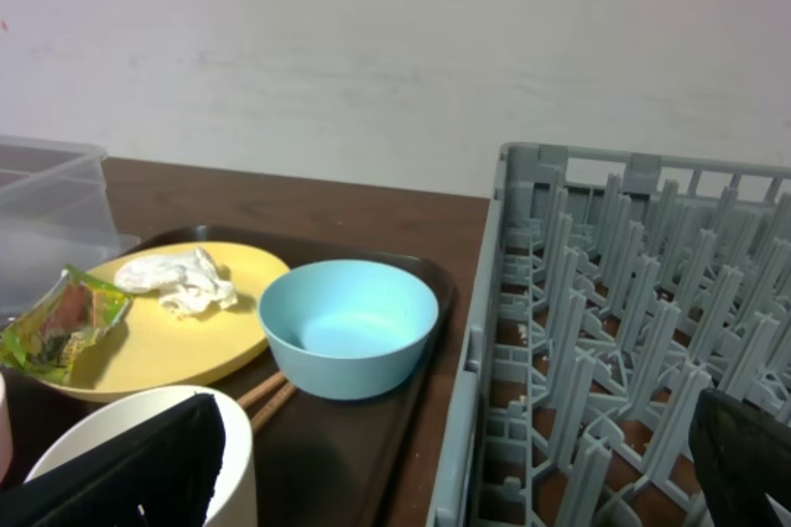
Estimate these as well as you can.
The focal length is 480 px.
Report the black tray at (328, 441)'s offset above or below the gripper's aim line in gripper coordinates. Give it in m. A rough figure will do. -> down 0.14
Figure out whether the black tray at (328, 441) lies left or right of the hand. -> left
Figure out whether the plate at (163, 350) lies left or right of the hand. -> left
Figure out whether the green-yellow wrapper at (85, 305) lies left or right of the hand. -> left
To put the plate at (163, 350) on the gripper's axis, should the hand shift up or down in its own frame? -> down
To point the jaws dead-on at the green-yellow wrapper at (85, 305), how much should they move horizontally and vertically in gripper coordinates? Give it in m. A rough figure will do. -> left 0.27 / down 0.11
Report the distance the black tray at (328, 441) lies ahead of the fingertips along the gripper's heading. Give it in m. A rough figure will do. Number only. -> 0.14
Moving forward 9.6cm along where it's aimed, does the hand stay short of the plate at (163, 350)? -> Yep
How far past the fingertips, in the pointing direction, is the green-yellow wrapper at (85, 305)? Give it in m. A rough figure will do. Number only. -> 0.24
